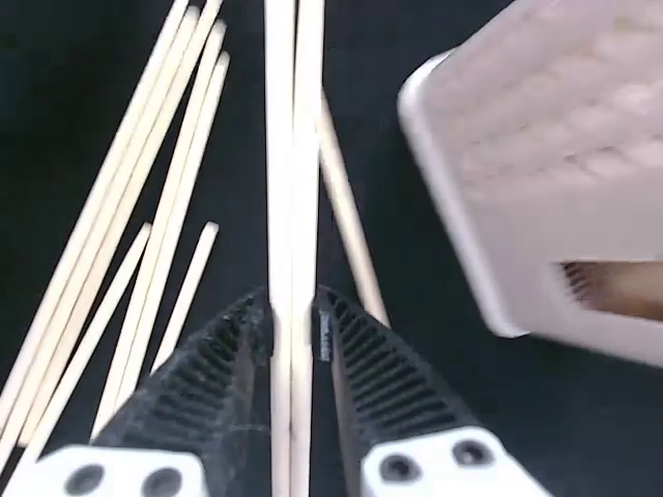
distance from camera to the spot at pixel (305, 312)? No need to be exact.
0.13 meters.
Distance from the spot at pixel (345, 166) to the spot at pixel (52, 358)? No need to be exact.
0.15 meters.
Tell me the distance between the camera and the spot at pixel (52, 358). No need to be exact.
0.19 meters.
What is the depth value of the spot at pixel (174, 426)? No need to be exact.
0.09 meters.
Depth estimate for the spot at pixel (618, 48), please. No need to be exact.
0.13 meters.
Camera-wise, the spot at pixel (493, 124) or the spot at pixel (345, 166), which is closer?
The spot at pixel (493, 124).
